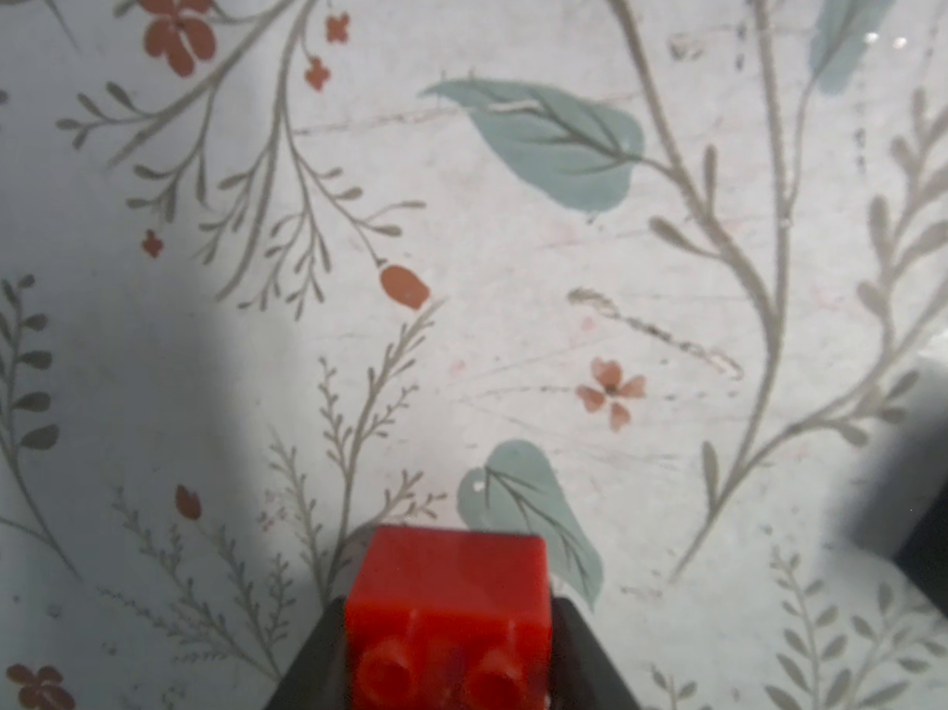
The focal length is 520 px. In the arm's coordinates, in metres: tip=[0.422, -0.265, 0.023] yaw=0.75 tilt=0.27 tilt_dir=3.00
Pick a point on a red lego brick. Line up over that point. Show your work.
Red lego brick: at (449, 638)
Where the gripper would land: (445, 622)
Error right in the image ≈ 0.003 m
Error up in the image ≈ 0.009 m, after correcting for the viewing angle (in raw pixels, the point is below the landing spot)
Image right, in the arm's axes = (cos(yaw), sin(yaw)) = (cos(0.75), sin(0.75)) = (0.732, 0.682)
Image up, in the arm's axes = (-sin(yaw), cos(yaw)) = (-0.682, 0.732)
Move = error right * image right + error up * image up = 0.003 * (0.732, 0.682) + 0.009 * (-0.682, 0.732) = (-0.004, 0.009) m
New position = tip + move = (0.422, -0.265) + (-0.004, 0.009) = (0.418, -0.256) m
Length of the move = sqrt((-0.004)^2 + 0.009^2) = 0.010 m
Lined up already (within 0.02 m)? 0.010 < 0.02, so yes
